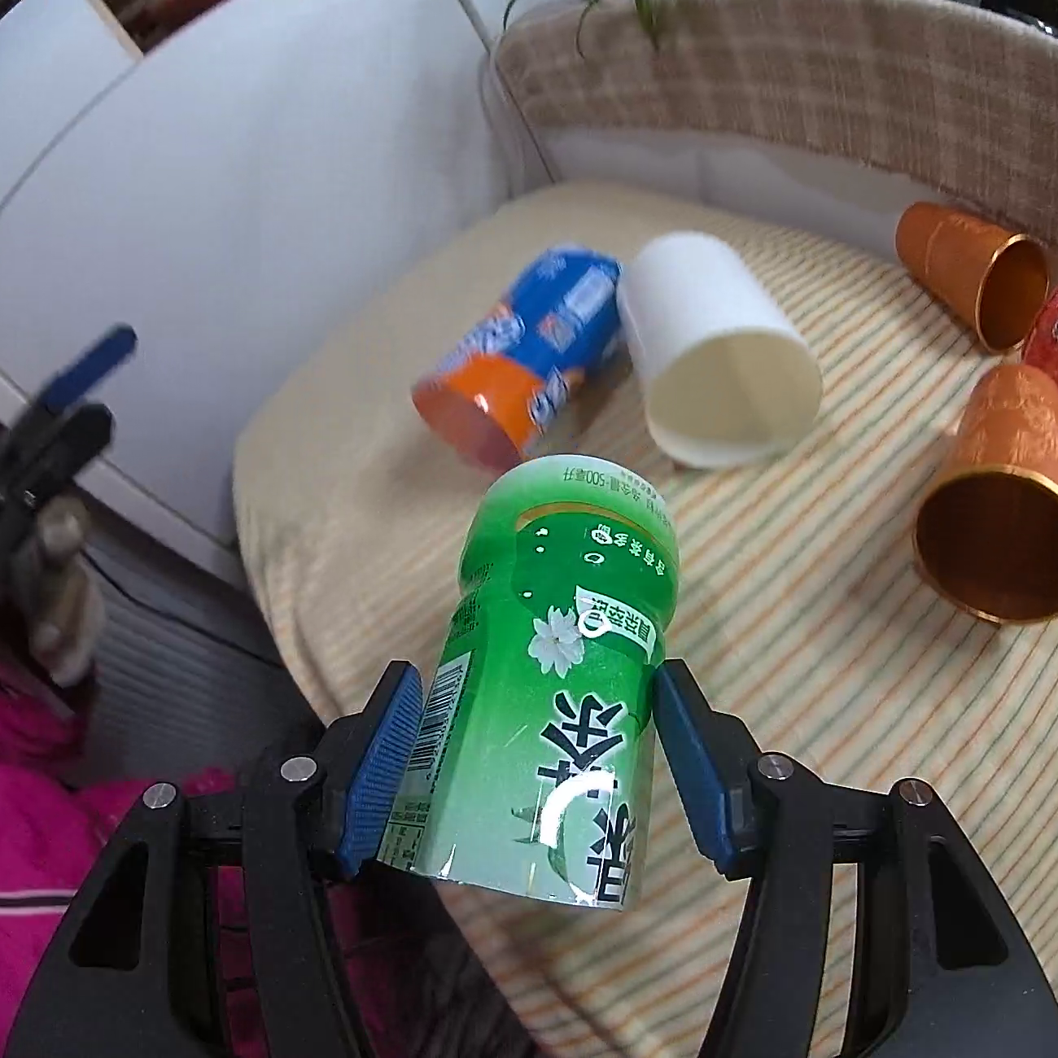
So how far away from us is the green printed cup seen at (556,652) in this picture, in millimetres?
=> approx. 106 millimetres
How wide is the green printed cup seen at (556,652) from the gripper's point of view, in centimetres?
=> approx. 4.8 centimetres
